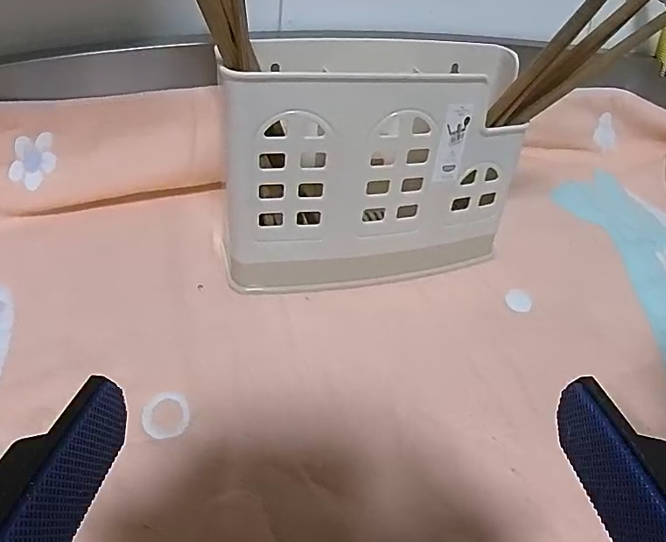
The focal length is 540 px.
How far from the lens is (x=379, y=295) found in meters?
0.346

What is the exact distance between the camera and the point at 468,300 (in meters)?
0.348

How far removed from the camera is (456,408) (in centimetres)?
28.0

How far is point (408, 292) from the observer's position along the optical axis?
35.0 cm

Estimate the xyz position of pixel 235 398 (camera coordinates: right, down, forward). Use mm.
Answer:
(-51, 67, 275)

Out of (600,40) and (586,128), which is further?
(586,128)

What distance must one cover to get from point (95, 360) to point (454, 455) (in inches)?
7.89

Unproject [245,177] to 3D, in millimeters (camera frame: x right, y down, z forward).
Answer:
(-48, -51, 289)

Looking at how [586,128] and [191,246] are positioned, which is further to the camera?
[586,128]

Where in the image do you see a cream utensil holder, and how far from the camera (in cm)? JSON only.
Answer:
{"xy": [367, 171], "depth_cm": 30.1}

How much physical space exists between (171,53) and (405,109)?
0.204 meters

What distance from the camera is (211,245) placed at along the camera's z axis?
372 millimetres

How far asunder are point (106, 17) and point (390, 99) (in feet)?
0.831

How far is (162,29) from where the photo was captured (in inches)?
15.16

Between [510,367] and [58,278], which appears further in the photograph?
[58,278]

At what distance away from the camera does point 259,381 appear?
0.937ft

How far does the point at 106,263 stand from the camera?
0.347 meters

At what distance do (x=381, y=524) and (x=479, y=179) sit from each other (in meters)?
0.217
